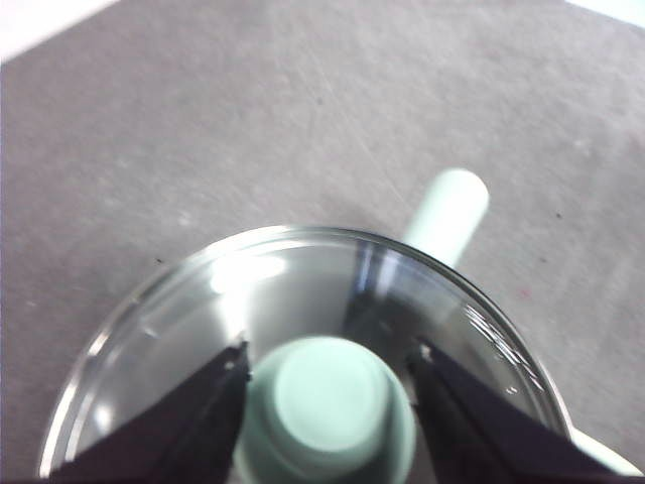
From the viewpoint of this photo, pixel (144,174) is 15 inches away.
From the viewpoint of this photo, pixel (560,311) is 13 inches away.
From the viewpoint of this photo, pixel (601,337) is 13 inches away.
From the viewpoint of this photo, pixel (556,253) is 14 inches away.
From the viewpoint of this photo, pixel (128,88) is 18 inches away.
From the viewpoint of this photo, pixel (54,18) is 19 inches away.
